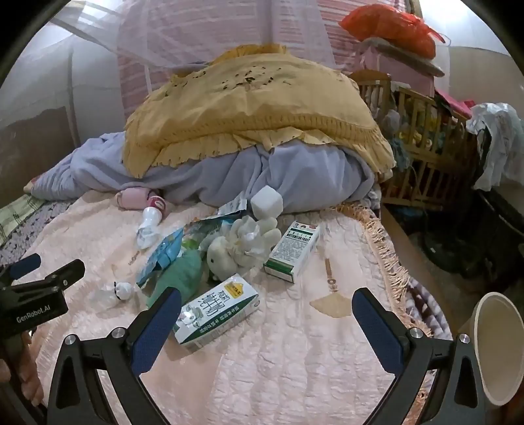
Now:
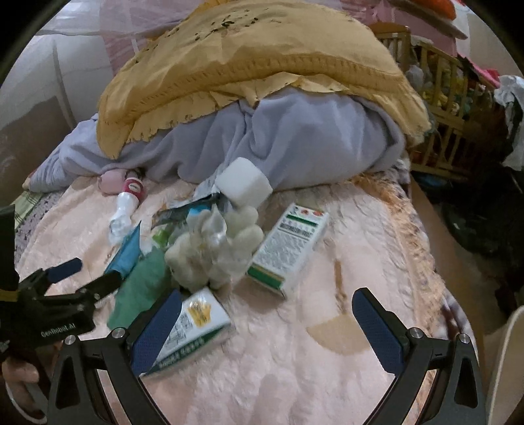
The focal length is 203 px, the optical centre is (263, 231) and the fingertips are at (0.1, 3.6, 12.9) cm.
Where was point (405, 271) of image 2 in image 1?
[376, 264]
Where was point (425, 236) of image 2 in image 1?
[391, 242]
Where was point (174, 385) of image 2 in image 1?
[205, 353]
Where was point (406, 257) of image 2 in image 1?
[376, 256]
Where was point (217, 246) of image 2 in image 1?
[252, 240]
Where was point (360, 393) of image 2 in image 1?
[354, 340]
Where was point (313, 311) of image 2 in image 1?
[313, 291]
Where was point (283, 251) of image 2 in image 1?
[291, 250]
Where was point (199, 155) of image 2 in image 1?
[222, 184]
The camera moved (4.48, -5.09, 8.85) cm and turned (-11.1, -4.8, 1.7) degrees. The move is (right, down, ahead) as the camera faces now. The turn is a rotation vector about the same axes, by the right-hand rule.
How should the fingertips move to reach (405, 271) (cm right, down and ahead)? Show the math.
In image 1: (376, 264)
Lens distortion: significant, but it mostly cancels in the depth
Corrected for the turn = (376, 264) rotated by (11.1, 4.8, -1.7) degrees = (398, 221)
Disparity in y = 221 − 271 = -50 px
Pixels from centre = 221 − 231 = -10 px
Depth = (focal length × move down − pixels from centre × move ahead) ÷ disparity = (203 × (-5.09) − (-10) × 8.85) ÷ (-50) = (-1033.27 − (-88.5)) ÷ (-50) = -944.77 ÷ (-50) = 18.9 cm
Right of the camera ≈ 16.5 cm
Down from the camera ≈ 4.6 cm
Offset = (right, down, depth) − fingertips = (16.5, 4.6, 18.9) − (0.1, 3.6, 12.9) = (16.4, 1.0, 6.0) cm
If I closed now, would that point be between the fingertips? no
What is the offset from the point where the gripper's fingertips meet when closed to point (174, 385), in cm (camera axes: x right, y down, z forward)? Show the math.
In image 1: (205, 353)
Lens distortion: too large to triangulate
Estimated depth ≈ 14.5 cm
Right of the camera ≈ -9.0 cm
Down from the camera ≈ 15.5 cm
Offset = (right, down, depth) − fingertips = (-9.0, 15.5, 14.5) − (0.1, 3.6, 12.9) = (-9.1, 11.9, 1.6) cm
If I closed now, would that point be between the fingertips? no
